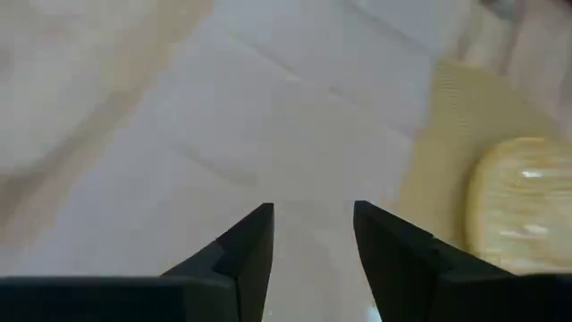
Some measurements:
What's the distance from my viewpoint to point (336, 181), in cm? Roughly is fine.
26 cm, roughly.
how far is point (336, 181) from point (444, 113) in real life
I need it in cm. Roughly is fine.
My estimate is 16 cm.
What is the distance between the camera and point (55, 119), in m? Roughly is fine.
About 0.21 m from the camera.
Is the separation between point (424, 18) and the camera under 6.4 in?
No
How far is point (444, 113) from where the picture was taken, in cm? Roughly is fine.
32 cm.
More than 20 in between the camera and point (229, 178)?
No
